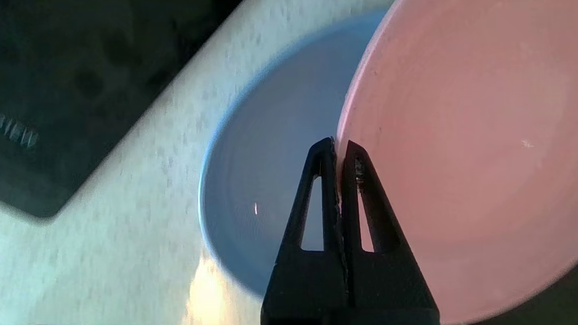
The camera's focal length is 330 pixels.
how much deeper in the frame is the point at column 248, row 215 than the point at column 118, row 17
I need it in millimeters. 56mm.
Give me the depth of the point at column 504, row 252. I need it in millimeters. 192mm.
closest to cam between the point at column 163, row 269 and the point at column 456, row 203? The point at column 456, row 203.
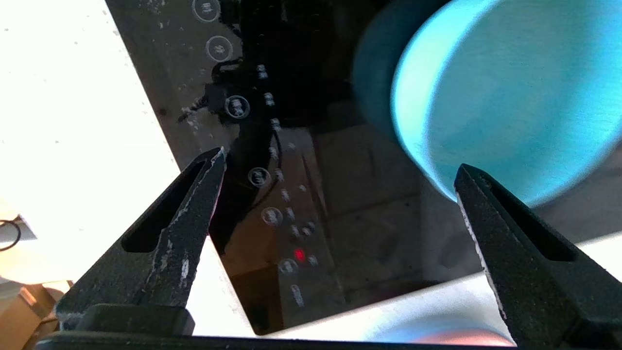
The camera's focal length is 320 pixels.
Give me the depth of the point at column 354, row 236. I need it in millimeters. 235mm.
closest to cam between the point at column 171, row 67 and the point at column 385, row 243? The point at column 171, row 67.
